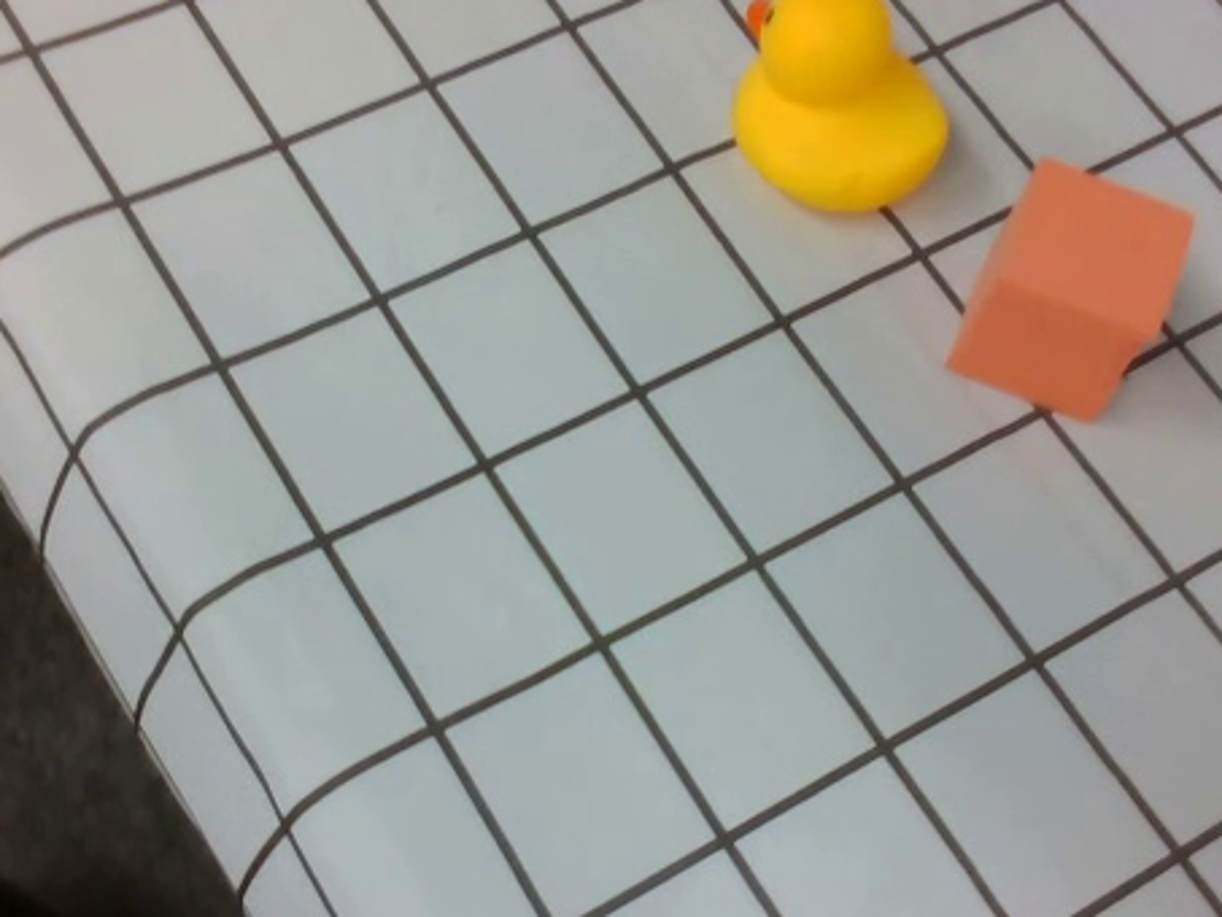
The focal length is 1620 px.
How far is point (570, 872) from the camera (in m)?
0.331
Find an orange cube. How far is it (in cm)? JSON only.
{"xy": [1074, 287], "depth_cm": 35.0}
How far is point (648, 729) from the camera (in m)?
0.344
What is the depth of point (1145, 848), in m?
0.343
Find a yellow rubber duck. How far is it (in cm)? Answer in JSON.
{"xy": [842, 120], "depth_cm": 38.1}
